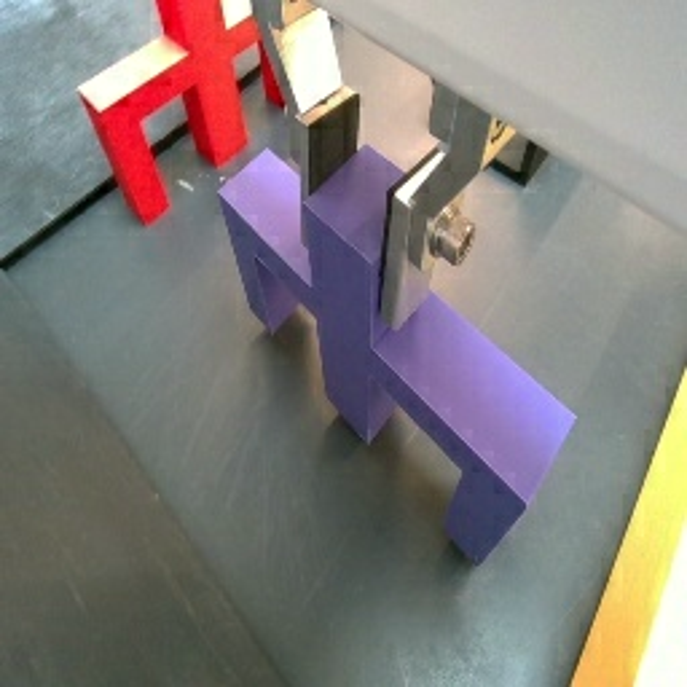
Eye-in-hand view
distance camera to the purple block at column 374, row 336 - 16.1 cm
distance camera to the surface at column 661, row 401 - 22.1 cm
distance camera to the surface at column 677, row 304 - 24.7 cm
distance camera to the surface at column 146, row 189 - 28.3 cm
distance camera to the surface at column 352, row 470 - 21.1 cm
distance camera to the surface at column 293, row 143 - 15.0 cm
